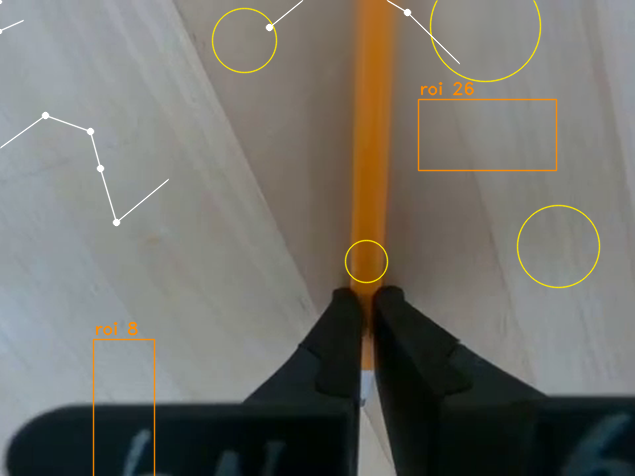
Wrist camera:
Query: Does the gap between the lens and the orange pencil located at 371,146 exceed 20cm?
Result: No.
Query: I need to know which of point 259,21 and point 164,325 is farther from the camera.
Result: Point 164,325, it's more distant.
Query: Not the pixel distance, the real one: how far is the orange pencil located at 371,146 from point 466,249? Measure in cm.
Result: It comes to 3.5cm.
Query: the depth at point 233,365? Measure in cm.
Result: Around 12.0cm.
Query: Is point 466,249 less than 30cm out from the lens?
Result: Yes.
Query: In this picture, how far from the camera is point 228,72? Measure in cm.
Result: That's 9.3cm.
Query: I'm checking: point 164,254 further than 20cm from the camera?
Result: No.
